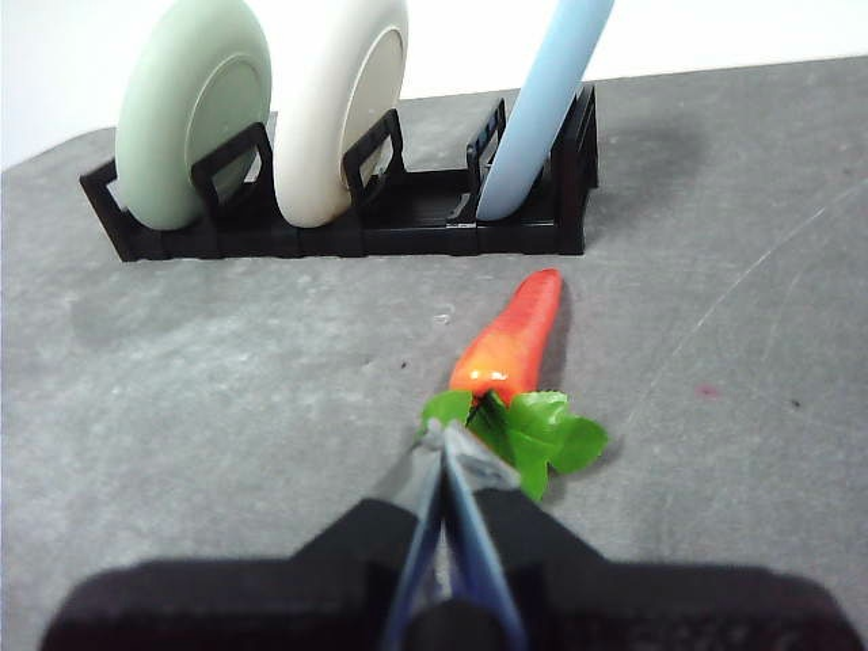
- pre-approach end effector alignment for the plate at (577, 26): 7.1 centimeters right; 10.2 centimeters up
- fingers to the plate at (577, 26) forward along the gripper's axis: 24.5 centimeters
- distance from fingertips to the carrot: 15.3 centimeters
